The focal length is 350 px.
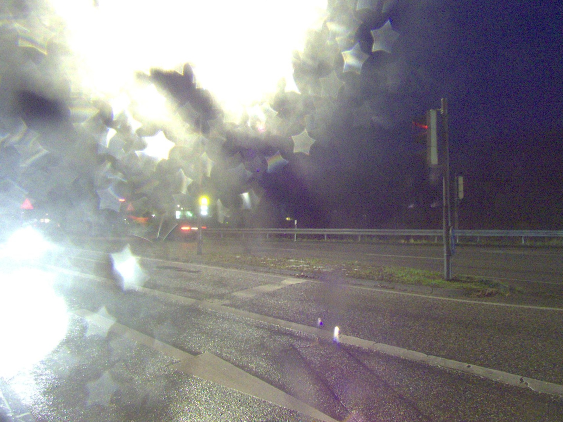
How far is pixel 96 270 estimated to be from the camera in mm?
9640

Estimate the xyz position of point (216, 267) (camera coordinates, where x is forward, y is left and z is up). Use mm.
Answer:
(9990, 1851, -1576)

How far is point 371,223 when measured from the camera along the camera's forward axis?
25123 millimetres

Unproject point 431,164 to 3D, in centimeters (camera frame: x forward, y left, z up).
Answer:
(739, -312, 94)

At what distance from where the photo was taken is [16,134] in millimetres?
24700

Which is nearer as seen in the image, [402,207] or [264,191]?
[402,207]

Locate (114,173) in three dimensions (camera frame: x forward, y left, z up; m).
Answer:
(31.33, 15.09, 3.30)

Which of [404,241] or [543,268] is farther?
[404,241]

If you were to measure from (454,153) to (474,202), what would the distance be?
2152 cm

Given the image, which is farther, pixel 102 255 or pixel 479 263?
pixel 102 255

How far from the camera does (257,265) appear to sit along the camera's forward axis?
945cm

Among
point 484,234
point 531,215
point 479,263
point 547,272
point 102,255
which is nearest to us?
point 547,272

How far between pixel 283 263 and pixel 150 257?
212 inches

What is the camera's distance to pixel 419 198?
2448 centimetres

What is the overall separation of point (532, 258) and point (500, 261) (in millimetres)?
1682

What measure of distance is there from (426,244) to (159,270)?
14.2m

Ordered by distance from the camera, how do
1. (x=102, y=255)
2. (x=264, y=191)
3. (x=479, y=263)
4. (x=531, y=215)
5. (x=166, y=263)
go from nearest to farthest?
(x=479, y=263), (x=166, y=263), (x=102, y=255), (x=531, y=215), (x=264, y=191)

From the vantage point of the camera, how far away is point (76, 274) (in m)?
8.77

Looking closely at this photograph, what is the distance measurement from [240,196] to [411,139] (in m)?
39.0

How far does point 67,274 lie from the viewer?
29.5ft

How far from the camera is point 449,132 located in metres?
7.22

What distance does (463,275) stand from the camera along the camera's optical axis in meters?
7.45

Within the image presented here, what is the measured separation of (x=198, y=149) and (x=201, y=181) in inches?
43.4
